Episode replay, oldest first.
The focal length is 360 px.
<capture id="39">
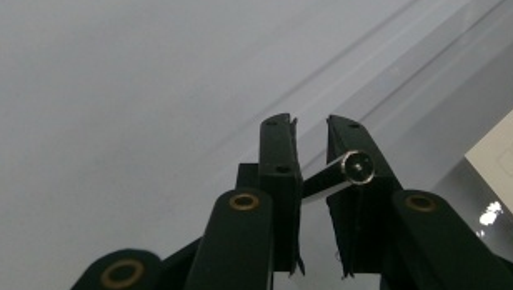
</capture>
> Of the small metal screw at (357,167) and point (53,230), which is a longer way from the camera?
point (53,230)
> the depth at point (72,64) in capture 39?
17.9 centimetres
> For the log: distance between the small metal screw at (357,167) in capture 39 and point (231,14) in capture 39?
14.3 centimetres
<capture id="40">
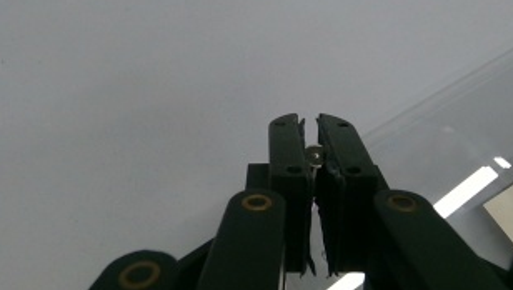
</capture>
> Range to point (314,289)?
13.1 centimetres
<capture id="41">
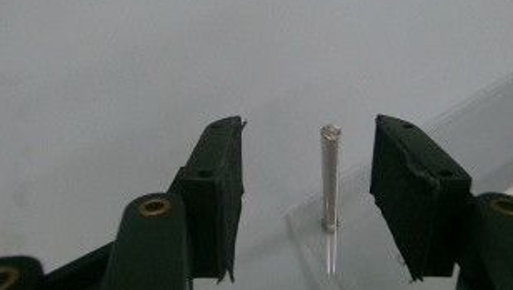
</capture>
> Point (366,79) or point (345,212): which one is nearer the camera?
point (345,212)
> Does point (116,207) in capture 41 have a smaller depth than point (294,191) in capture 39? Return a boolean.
false
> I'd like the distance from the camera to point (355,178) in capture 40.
7.8 centimetres
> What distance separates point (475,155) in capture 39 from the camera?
17.3 centimetres
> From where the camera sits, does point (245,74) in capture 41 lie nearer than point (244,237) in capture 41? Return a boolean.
false
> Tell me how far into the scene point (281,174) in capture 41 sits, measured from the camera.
18.0 centimetres
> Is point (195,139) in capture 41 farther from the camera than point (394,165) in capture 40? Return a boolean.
true
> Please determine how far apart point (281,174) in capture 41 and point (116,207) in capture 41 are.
8.0 centimetres
